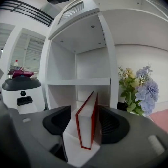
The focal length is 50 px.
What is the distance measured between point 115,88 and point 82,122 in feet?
0.326

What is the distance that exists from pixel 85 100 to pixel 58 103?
0.205 meters

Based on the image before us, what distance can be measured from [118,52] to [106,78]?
30.6cm

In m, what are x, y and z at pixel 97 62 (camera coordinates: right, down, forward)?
(0.091, -0.151, 0.318)

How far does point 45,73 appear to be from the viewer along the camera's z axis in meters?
0.206

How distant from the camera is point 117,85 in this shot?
0.082 metres

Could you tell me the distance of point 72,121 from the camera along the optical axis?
9.68 inches

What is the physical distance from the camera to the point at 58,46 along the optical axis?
0.235 meters

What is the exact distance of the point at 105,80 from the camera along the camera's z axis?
3.70 inches

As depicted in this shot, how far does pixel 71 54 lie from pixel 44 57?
86.9 cm

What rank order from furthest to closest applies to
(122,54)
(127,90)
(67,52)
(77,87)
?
(77,87)
(67,52)
(122,54)
(127,90)

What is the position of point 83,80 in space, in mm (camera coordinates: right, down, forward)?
(-1, -7, 118)

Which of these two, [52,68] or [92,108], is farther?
[52,68]

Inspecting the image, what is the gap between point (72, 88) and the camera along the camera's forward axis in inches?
14.30

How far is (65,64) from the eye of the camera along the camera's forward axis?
0.975ft

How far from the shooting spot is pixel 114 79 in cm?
8.3

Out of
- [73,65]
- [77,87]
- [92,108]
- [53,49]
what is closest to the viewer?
[92,108]

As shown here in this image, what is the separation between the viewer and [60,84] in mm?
157

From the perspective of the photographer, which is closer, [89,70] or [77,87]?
[89,70]

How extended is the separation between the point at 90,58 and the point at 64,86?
0.268m

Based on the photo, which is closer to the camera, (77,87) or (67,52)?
(67,52)

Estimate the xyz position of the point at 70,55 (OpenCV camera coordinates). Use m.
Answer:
(-0.104, -0.208, 0.328)

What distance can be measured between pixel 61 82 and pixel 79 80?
0.069m
